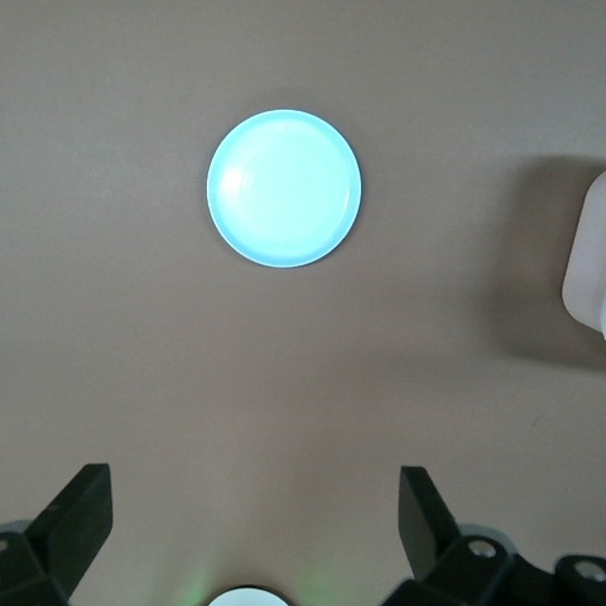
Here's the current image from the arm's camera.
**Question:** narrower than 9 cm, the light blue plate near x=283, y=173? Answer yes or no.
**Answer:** no

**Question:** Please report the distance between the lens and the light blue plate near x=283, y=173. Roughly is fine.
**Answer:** Around 60 cm.

